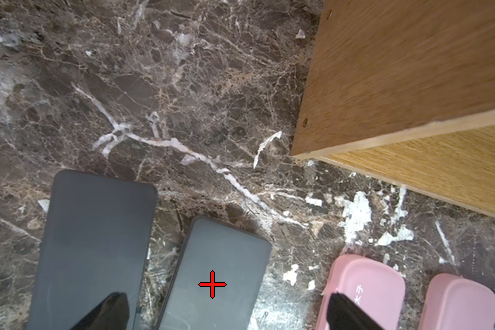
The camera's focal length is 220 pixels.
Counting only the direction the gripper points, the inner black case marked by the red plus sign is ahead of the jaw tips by 53 millimetres.
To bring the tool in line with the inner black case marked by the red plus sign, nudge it left.
